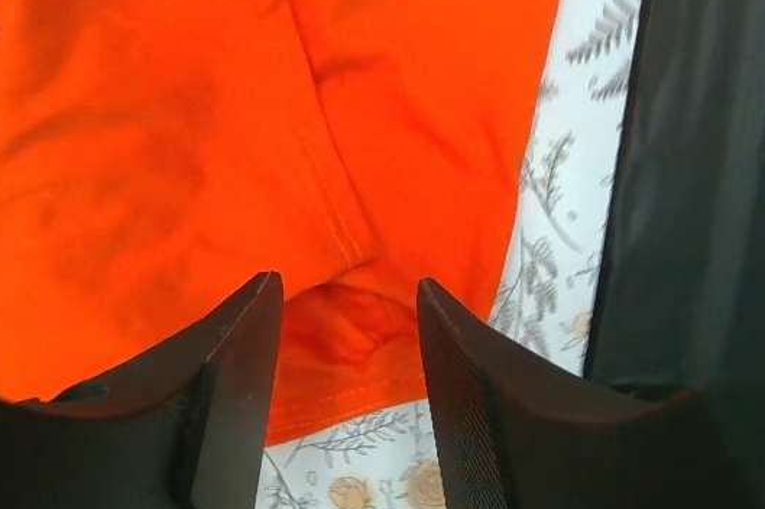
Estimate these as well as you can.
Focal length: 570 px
Of the two sideways gaps around the fabric at 151,162, is the gap to the left border the smaller one?

yes

For a person standing where the camera is and facing the same way, which hand, left or right, is nearer to the fabric at 151,162?

left

